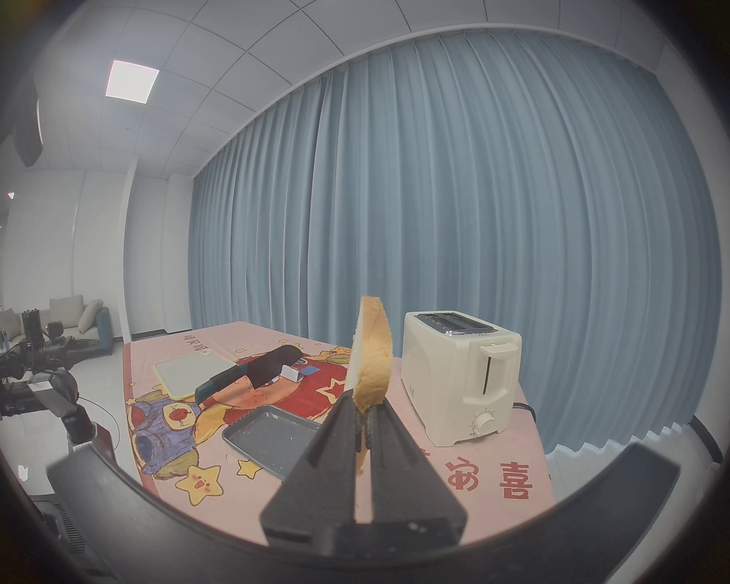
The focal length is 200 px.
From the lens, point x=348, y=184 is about 1.065 m away.
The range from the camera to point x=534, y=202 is 0.609 m.
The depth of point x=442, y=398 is 0.224 m.
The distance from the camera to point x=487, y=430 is 0.204 m.
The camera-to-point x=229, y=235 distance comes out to 1.756 m.
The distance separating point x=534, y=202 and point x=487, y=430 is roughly 0.863 m.
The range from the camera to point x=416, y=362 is 0.311 m.
